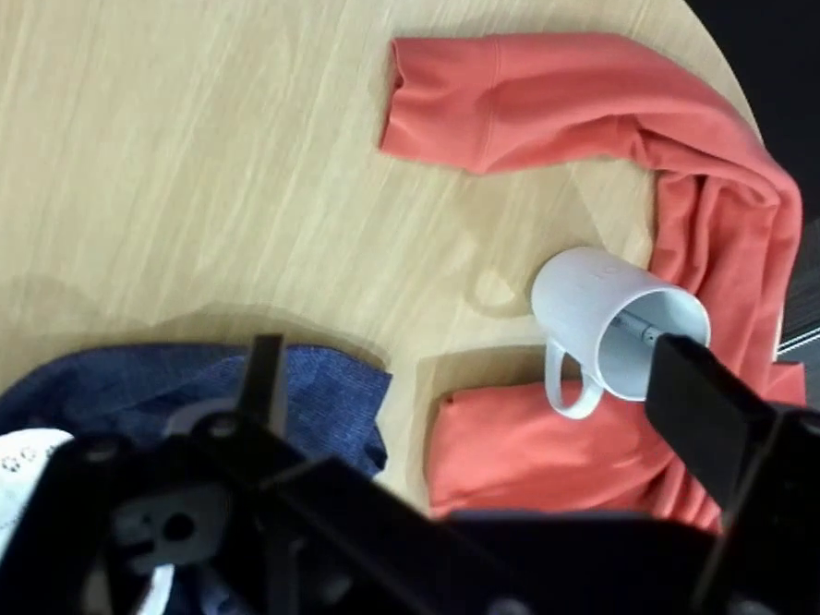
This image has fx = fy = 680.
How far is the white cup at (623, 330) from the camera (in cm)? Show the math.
Real size: about 11.3 cm
Edges: (610, 254), (635, 401)
Size in the image = sqrt((635 - 610)^2 + (401 - 254)^2) = 149 px
Depth = focal length * real size / size in the image = 680 * 11.3 / 149 = 51.6 cm
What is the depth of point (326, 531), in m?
0.084
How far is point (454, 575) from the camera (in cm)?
7.4
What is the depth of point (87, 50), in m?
0.475
